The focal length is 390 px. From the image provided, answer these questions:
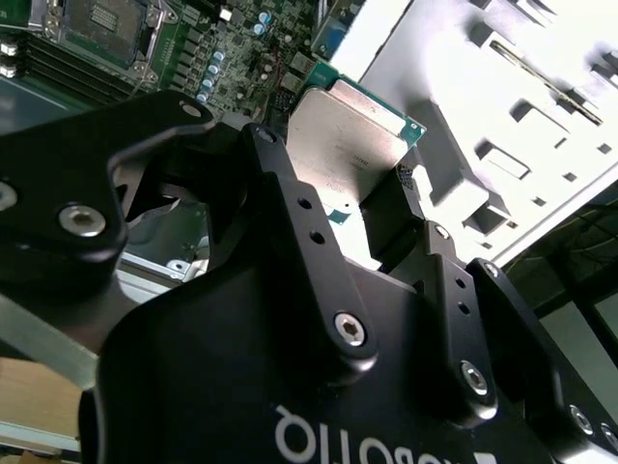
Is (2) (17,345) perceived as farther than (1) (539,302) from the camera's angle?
No

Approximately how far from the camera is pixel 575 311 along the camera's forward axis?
1.625 meters

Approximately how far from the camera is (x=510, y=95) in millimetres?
351

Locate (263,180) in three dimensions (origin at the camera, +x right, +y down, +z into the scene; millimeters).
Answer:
(-11, -12, 94)

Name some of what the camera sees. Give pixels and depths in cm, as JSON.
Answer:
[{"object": "cpu", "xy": [350, 135], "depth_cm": 14.2}]

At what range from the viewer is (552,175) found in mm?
412

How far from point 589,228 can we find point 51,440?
2.074 meters

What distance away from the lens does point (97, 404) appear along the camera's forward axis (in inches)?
2.21

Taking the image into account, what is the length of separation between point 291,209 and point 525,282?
1.857m

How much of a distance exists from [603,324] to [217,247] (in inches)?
60.86

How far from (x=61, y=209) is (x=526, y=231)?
507 millimetres

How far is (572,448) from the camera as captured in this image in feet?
0.279

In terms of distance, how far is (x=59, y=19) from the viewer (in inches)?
12.01

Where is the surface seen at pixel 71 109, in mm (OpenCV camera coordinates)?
(-219, -112, 352)

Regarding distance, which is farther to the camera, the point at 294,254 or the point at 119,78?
the point at 119,78

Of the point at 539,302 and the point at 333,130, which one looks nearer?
the point at 333,130

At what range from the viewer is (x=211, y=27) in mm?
308

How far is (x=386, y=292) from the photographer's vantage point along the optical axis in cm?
9.4
